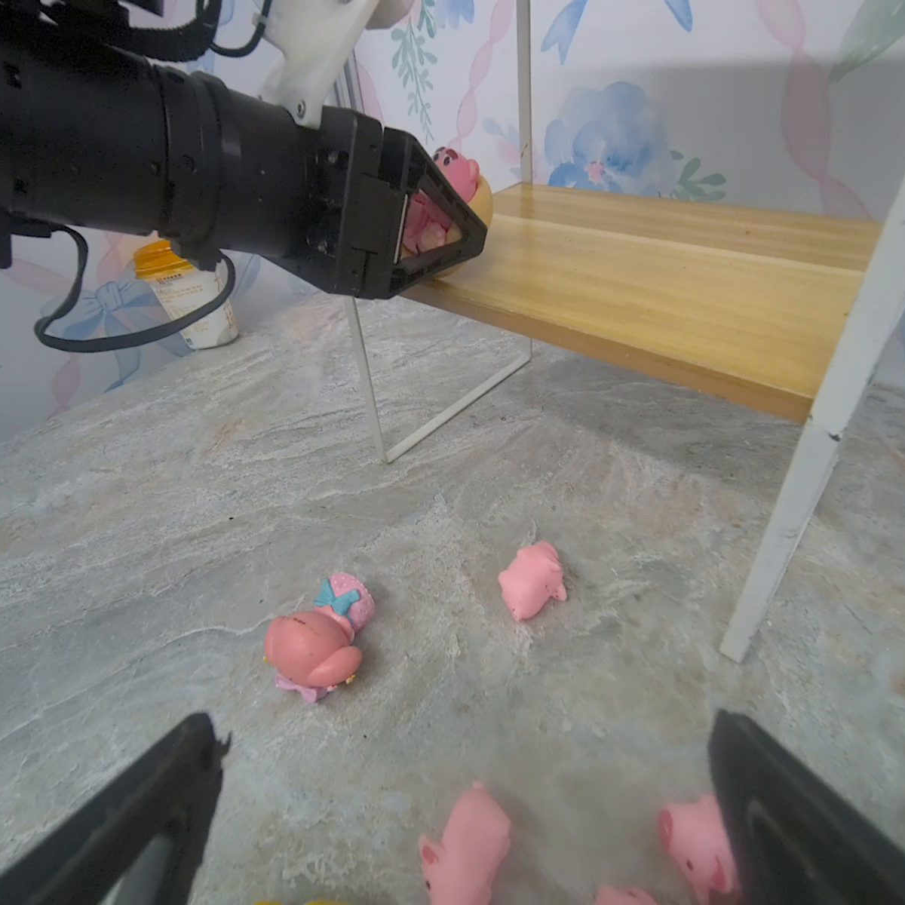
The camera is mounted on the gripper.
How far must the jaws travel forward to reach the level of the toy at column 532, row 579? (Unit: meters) 0.174
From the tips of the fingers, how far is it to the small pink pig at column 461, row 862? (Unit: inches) 5.7
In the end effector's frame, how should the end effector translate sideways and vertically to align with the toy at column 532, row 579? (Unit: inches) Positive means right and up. 1.3, -4.2
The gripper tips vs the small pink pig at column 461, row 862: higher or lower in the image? higher
